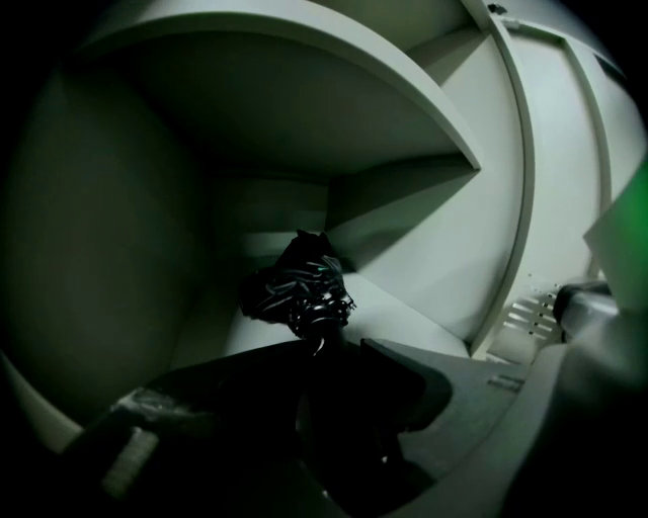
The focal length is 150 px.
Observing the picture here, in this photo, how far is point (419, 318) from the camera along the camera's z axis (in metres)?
0.181

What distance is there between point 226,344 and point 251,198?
0.288 metres

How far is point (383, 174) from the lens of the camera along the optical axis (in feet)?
0.717

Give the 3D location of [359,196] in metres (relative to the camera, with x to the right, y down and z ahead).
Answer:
(0.064, -0.120, 0.272)

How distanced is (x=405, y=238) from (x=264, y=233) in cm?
29.1

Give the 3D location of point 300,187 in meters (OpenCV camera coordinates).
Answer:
(-0.061, -0.172, 0.339)

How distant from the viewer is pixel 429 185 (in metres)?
0.157

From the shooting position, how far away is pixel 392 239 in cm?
22.0

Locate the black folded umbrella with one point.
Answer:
(300, 289)

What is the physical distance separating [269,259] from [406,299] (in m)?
0.289

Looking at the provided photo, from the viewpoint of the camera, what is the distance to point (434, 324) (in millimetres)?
167

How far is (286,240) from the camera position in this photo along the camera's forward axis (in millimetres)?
365

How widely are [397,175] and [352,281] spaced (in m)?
0.189

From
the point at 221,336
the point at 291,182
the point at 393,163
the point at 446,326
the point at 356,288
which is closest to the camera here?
the point at 221,336

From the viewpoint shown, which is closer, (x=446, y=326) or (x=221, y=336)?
(x=221, y=336)

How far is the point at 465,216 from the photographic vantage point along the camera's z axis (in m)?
0.127

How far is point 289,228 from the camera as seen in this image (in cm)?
36.0

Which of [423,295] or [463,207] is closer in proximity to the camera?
[463,207]
